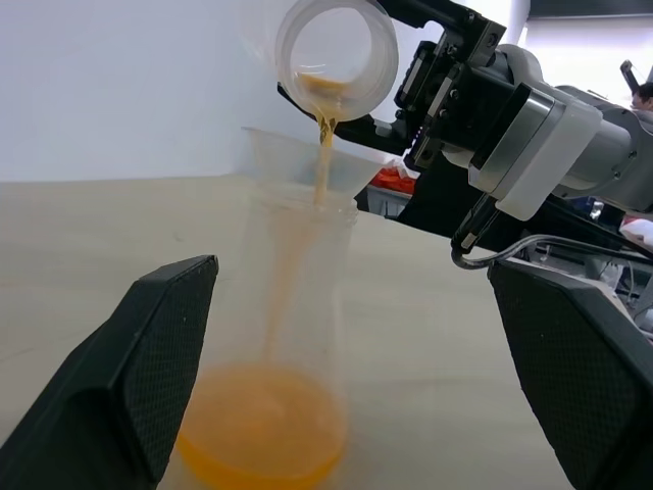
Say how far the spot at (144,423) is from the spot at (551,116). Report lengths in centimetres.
17.1 centimetres.
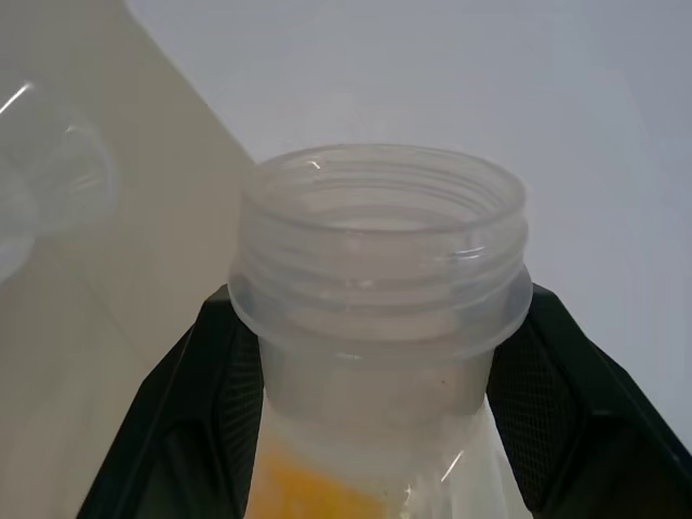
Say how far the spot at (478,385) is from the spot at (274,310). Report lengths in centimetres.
4.0 centimetres.
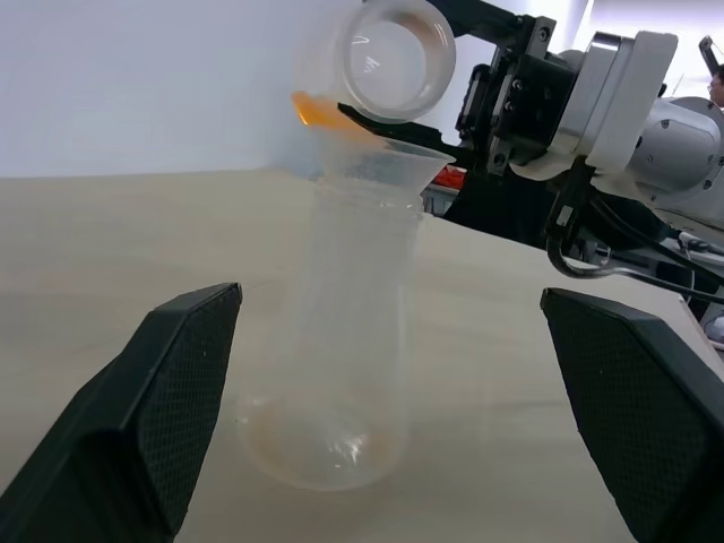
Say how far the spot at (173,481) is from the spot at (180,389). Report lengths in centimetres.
1.3 centimetres.
